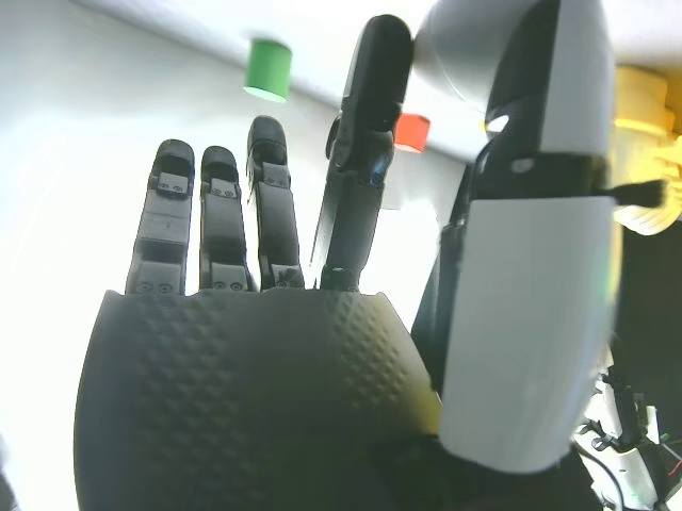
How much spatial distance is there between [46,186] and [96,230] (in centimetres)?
4.9

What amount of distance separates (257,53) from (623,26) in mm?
202

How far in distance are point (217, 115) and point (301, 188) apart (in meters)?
0.122

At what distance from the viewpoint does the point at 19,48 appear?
0.214 m

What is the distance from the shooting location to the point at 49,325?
0.288 metres

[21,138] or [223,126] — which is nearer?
[21,138]

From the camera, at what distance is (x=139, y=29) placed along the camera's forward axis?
25.1 centimetres

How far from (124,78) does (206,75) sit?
6.6 cm

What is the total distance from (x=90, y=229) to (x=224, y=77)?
0.179 meters

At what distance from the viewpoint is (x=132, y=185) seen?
11.44 inches

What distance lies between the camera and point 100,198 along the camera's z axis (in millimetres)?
279

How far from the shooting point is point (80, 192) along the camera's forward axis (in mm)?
269

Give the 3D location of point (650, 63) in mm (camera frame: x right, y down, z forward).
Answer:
(129, -88, 132)

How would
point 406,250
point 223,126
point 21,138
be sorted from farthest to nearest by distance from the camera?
point 406,250, point 223,126, point 21,138

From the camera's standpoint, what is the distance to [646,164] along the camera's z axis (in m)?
0.157

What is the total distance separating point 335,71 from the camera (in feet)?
0.839

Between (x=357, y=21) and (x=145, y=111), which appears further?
(x=145, y=111)

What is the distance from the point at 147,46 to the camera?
258 millimetres

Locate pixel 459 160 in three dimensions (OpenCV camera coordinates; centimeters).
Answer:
(19.7, -19.3, 56.8)

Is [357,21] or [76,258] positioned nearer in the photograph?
[357,21]

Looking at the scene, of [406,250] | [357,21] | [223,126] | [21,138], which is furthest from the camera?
[406,250]

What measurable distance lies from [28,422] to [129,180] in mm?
252

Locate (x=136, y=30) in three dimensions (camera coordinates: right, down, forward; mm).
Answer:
(-160, -190, 250)
